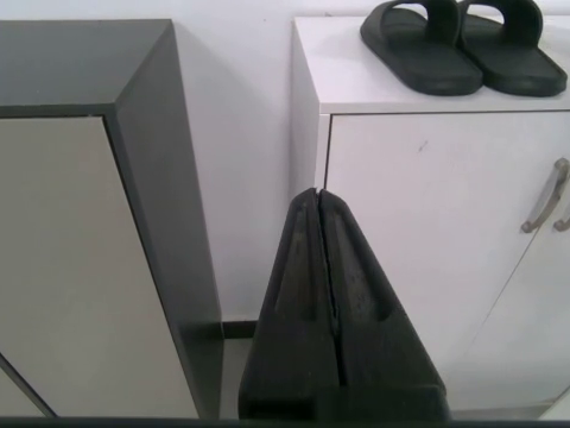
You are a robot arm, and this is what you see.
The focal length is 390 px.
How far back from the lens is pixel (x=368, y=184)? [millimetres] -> approximately 403 mm
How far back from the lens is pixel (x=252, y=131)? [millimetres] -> approximately 666 mm
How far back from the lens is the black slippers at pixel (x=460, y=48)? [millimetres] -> approximately 395 mm
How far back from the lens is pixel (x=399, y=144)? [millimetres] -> approximately 376 mm
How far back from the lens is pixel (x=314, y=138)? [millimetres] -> approximately 386 mm
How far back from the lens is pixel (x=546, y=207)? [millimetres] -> approximately 438 mm
